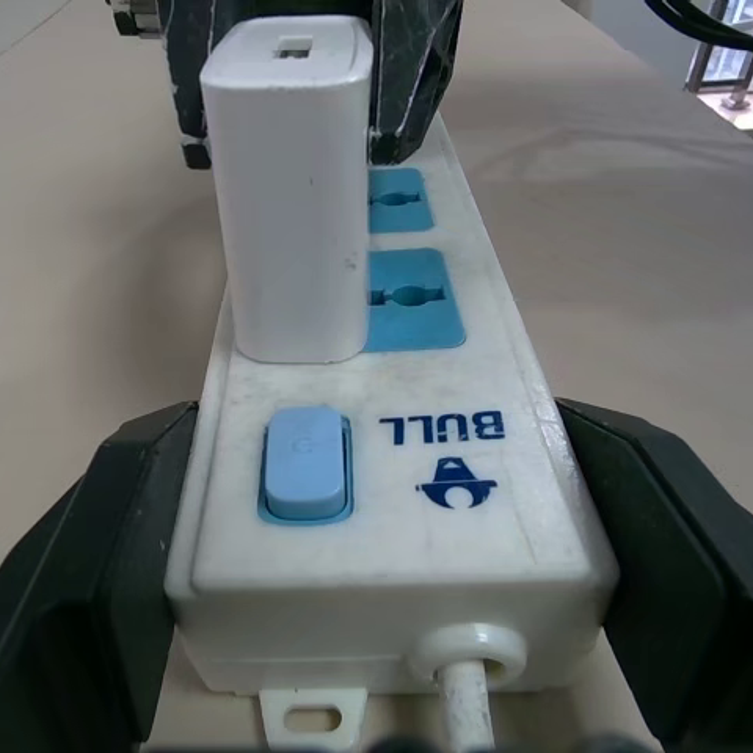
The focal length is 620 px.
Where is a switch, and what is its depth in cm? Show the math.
Pixel: (305, 460)
Opposite edges: (262, 465), (350, 465)
Size in pixels = 350 - 262 = 88 px
True size ≈ 1.2 cm
Distance from the camera = focal length * true size / size in pixels = 620 * 1.2 / 88 = 8.5 cm
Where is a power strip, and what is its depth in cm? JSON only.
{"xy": [469, 447], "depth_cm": 8.8}
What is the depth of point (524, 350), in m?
0.10
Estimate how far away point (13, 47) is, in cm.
39.0
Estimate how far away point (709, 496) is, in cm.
6.6
